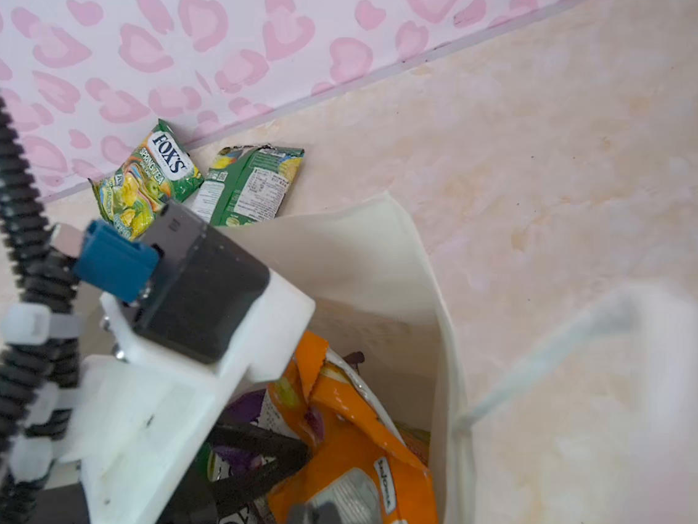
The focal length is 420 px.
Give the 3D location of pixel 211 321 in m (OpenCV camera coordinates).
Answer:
(-0.035, 0.014, 0.100)

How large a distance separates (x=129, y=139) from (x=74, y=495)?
61.0 cm

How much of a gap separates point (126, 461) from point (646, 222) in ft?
1.348

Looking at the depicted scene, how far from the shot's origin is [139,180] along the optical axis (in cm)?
55.2

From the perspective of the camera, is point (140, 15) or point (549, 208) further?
point (140, 15)

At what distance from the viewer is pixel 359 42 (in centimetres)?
53.2

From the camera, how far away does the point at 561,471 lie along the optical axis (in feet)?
1.021

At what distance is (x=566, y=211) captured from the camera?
392mm

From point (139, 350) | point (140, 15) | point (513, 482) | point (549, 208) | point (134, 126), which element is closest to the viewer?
point (139, 350)

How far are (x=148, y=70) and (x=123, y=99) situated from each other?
6.3cm

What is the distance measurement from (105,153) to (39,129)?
0.296ft

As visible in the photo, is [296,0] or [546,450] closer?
[546,450]

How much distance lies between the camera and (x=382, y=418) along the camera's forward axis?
174mm

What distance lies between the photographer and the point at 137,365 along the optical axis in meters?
0.090

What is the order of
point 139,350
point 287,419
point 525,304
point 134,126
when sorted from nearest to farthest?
point 139,350, point 287,419, point 525,304, point 134,126

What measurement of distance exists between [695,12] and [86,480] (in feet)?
1.928

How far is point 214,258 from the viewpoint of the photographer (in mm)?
97

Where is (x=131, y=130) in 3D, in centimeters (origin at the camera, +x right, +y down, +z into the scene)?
(-32.8, -18.3, 60.4)

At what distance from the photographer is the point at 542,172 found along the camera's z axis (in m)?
0.415

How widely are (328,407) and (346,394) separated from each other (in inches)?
0.59

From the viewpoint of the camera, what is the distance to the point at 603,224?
0.378m

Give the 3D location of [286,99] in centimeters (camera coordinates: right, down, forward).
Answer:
(-9.0, -21.0, 58.6)

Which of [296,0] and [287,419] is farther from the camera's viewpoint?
[296,0]
